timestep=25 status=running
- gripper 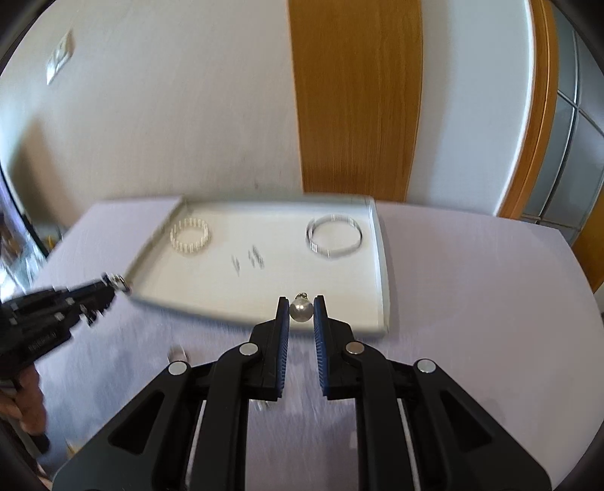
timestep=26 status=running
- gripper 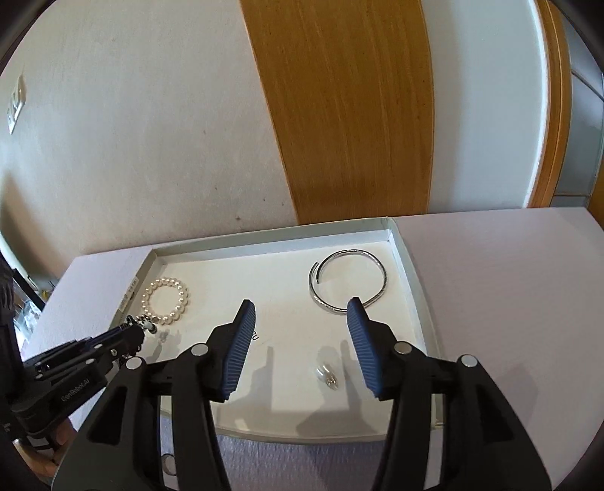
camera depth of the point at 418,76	15 cm.
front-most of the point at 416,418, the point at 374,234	The point at 416,418.
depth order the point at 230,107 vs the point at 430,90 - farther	The point at 230,107.
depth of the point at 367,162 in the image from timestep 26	22 cm.
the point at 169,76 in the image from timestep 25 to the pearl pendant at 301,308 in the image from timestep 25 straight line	39 cm.
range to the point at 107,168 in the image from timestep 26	25 cm.
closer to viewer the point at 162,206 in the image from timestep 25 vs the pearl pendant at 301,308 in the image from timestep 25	The pearl pendant at 301,308 in the image from timestep 25.
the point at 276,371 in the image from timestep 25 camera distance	6 cm.
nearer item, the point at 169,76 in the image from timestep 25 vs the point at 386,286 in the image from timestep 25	The point at 386,286 in the image from timestep 25.
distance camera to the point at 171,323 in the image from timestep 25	22 cm.
